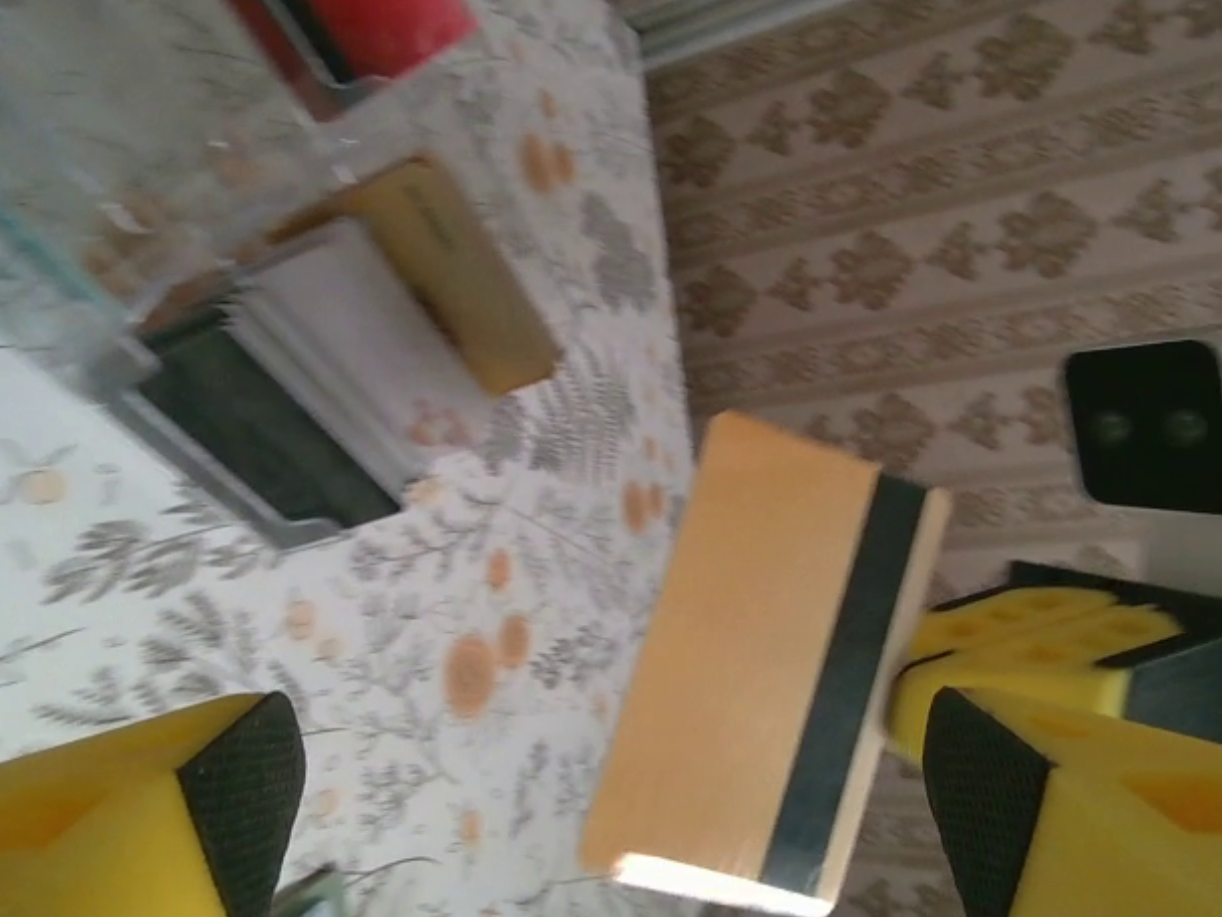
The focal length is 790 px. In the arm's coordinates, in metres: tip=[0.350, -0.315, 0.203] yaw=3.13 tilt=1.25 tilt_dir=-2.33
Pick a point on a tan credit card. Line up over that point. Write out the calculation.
Tan credit card: at (750, 660)
Spot straight below the gripper: left of the picture
Offset right in the picture ≈ 0.056 m
Offset up in the picture ≈ 0.010 m
Picture right, in the arm's axes = (cos(yaw), sin(yaw)) = (cos(3.13), sin(3.13)) = (-1.000, 0.012)
Picture up, in the arm's axes = (-sin(yaw), cos(yaw)) = (-0.012, -1.000)
Move = offset right × picture right + offset up × picture up = 0.056 × (-1.000, 0.012) + 0.010 × (-0.012, -1.000) = (-0.056, -0.009) m
Target = tip + move = (0.350, -0.315) + (-0.056, -0.009) = (0.294, -0.324) m
Length of the move = √((-0.056)² + (-0.009)²) = 0.057 m
Lined up before the move (within 0.02 m)? 0.057 ≥ 0.02, so no
